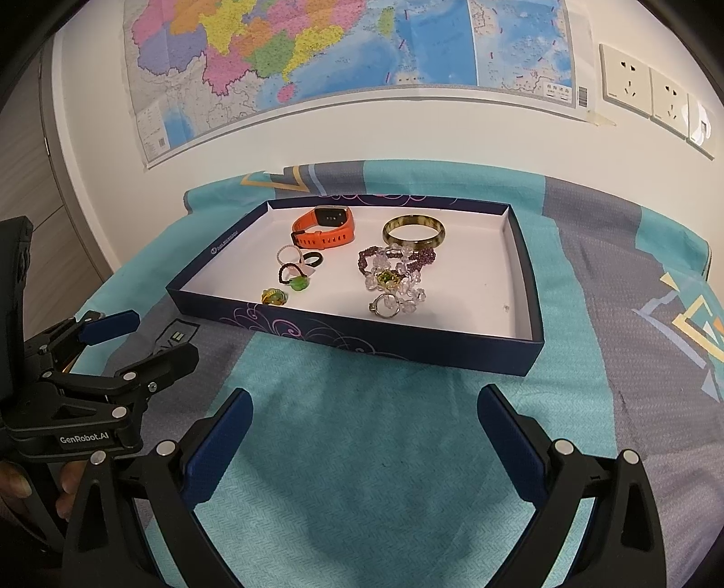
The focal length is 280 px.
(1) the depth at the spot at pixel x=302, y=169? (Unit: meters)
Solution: 0.391
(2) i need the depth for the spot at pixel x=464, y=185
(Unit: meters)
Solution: 0.322
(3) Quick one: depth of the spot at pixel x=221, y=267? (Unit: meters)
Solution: 0.271
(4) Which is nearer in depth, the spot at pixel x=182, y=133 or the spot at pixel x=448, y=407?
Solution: spot at pixel x=448, y=407
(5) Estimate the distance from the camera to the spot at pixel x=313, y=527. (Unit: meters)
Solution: 0.101
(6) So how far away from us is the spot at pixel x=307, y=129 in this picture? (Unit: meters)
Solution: 0.355
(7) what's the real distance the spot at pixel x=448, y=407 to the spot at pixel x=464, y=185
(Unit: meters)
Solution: 0.299
